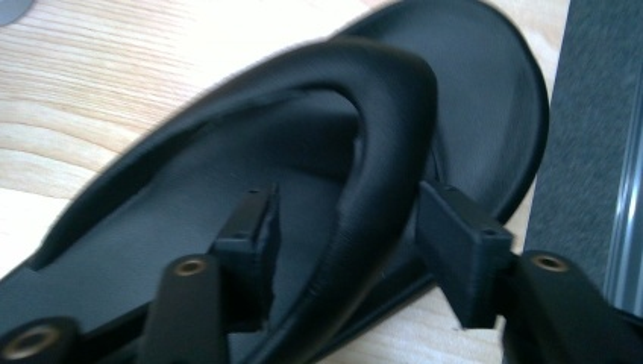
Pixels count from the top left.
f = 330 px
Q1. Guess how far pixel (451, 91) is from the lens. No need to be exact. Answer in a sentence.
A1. It's 144 millimeters away.

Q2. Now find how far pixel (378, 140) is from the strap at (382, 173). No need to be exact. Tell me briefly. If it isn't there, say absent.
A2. Looks like 9 millimeters.

